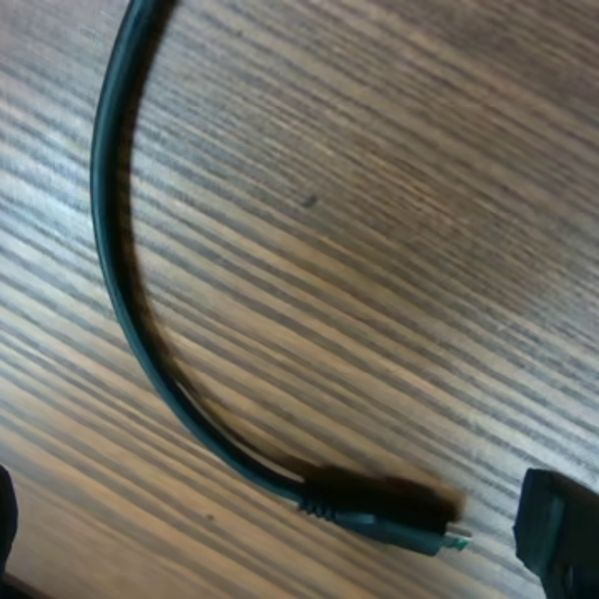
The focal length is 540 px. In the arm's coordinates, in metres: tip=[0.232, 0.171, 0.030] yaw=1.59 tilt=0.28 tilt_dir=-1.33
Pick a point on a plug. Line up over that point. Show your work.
Plug: at (391, 509)
Spot straight below the gripper: (321, 361)
Offset right in the picture ≈ 0.021 m
Offset up in the picture ≈ -0.041 m
Picture right, in the arm's axes = (cos(yaw), sin(yaw)) = (cos(1.59), sin(1.59)) = (-0.019, 1.000)
Picture up, in the arm's axes = (-sin(yaw), cos(yaw)) = (-1.000, -0.019)
Move = offset right · picture right + offset up · picture up = 0.021 · (-0.019, 1.000) + (-0.041) · (-1.000, -0.019) = (0.041, 0.022) m
New position = tip + move = (0.232, 0.171) + (0.041, 0.022) = (0.273, 0.193) m
Distance to move = √(0.041² + 0.022²) = 0.047 m
Lined up to begin with (within 0.02 m)? 0.047 ≥ 0.02, so no
